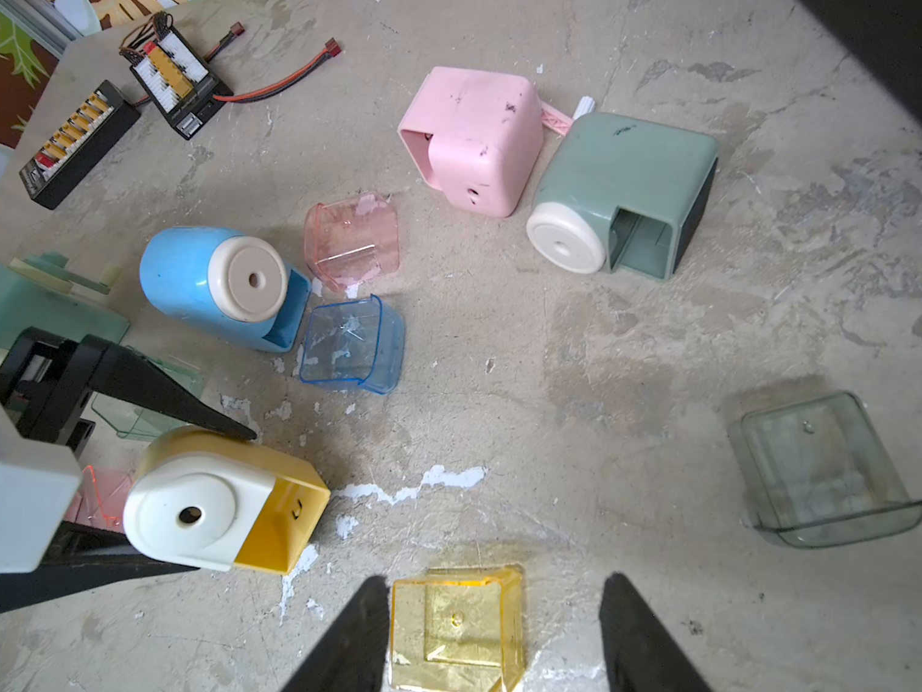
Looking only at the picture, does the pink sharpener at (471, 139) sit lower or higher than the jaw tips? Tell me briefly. The pink sharpener at (471, 139) is higher in the picture.
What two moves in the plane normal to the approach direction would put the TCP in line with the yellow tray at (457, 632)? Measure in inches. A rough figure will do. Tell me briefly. Slide 1in left and 5in down.
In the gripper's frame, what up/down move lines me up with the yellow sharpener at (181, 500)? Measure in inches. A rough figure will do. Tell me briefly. You'd move 2in down.
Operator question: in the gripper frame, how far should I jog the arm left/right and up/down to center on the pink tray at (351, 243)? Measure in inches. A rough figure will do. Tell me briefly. Shift 4in left and 1in up.
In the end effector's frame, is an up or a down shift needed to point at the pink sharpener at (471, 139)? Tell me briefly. It's up in the gripper's frame.
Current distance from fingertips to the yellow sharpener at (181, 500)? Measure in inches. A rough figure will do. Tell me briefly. It's 6in.
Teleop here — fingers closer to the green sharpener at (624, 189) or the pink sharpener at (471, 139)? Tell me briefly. My pick is the green sharpener.
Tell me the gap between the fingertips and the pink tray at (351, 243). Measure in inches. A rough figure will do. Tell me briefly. Around 11in to the pink tray at (351, 243).
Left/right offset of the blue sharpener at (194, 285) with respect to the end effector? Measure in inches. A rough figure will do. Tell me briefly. Roughly 7in left for the blue sharpener at (194, 285).
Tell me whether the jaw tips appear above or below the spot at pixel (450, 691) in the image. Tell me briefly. In the image, the jaw tips are above the spot at pixel (450, 691).
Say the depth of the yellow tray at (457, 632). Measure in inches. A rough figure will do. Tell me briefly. That's 9in.
